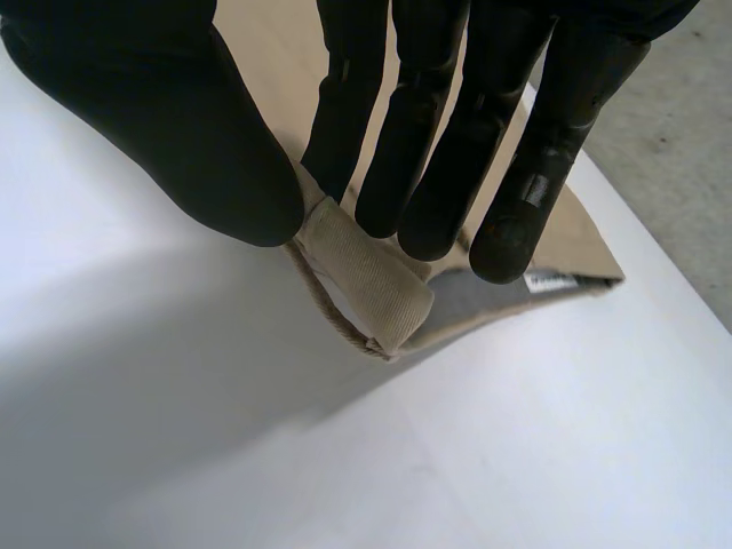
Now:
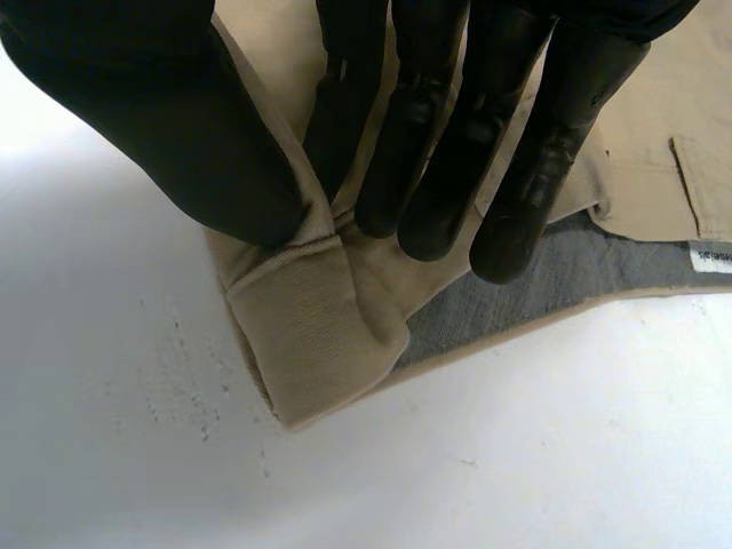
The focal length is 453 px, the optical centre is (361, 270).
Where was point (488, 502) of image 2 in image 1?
out of view
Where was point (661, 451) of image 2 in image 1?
out of view
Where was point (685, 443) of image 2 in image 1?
out of view
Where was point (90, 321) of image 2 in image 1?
out of view
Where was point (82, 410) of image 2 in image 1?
out of view
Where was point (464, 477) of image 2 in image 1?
out of view
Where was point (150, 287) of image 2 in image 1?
out of view
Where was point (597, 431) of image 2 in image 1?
out of view
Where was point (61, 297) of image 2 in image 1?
out of view
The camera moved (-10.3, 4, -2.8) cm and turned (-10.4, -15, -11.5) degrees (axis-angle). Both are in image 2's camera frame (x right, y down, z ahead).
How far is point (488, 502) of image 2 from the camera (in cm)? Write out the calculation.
Same point in image 1: out of view, so can't triangulate
Estimated depth ≈ 14.7 cm
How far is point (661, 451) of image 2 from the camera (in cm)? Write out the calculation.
Same point in image 1: out of view, so can't triangulate
Estimated depth ≈ 18.7 cm
